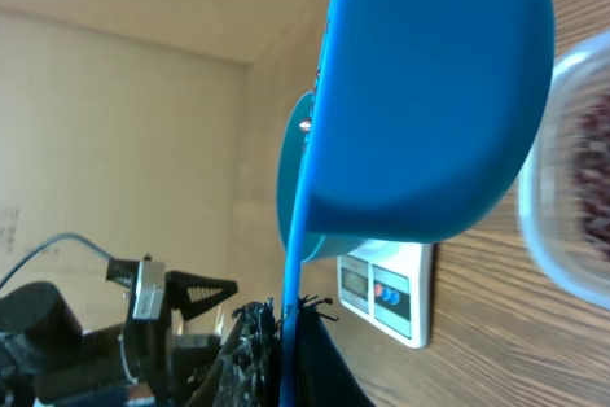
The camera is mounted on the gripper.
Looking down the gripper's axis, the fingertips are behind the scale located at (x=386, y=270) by 10.1 inches.
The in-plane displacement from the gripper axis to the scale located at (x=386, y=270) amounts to 3.5 inches to the right and 7.2 inches down.
